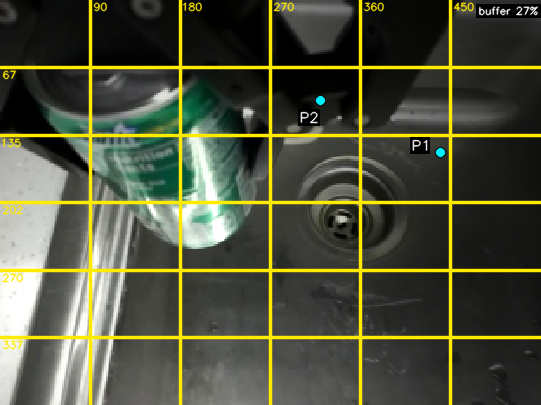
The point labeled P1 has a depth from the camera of 453 mm.
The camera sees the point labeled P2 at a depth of 114 mm.
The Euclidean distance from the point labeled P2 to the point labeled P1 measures 380 mm.
